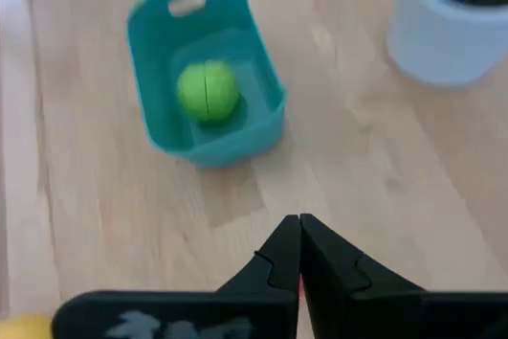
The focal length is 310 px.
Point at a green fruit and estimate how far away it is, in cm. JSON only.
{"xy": [207, 86], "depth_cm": 24.5}
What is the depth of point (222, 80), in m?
0.249
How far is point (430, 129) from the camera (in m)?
0.247
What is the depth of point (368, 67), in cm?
27.2
